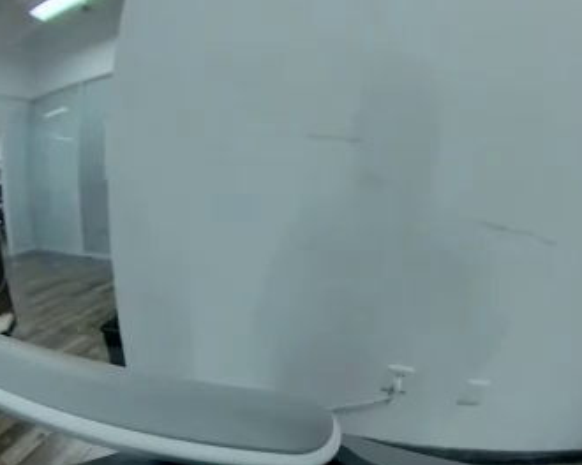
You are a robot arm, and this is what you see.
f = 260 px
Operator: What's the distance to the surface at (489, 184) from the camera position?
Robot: Around 69.6 cm
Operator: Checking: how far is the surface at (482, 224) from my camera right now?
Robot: Around 70.6 cm
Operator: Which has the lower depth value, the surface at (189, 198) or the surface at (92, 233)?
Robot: The surface at (189, 198)
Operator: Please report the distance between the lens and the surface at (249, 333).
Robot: Around 81.9 cm
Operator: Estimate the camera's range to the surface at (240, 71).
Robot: Around 75.0 cm
